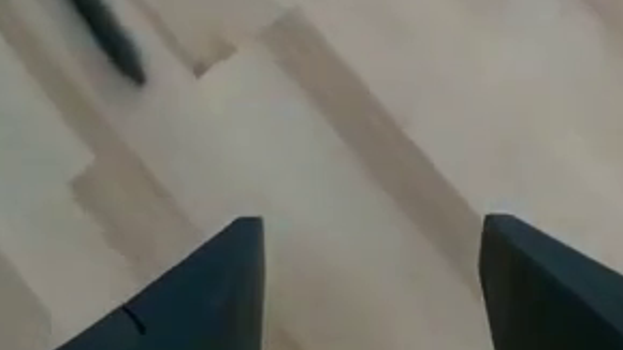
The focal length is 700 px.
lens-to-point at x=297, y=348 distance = 23 centimeters
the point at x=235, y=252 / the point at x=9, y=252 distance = 17 centimeters
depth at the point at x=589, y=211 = 24 centimeters
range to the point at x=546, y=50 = 25 centimeters
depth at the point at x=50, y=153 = 24 centimeters
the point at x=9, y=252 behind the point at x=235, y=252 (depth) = 15 centimeters
